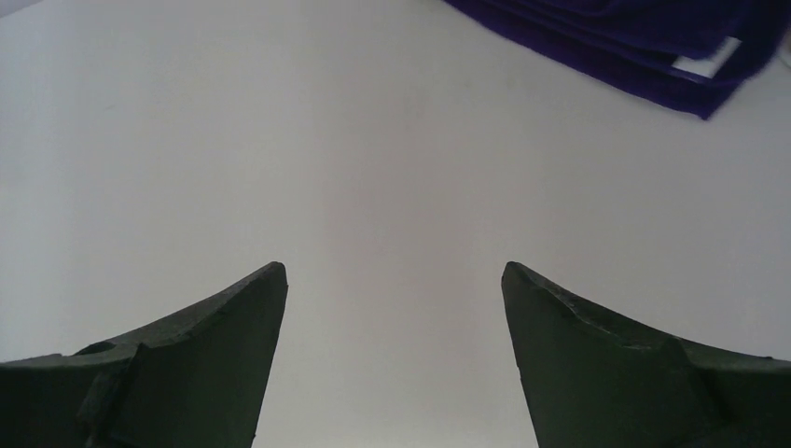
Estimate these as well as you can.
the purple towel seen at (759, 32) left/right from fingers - right: 26 cm
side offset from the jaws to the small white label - right: 23 cm
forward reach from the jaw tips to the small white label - 18 cm
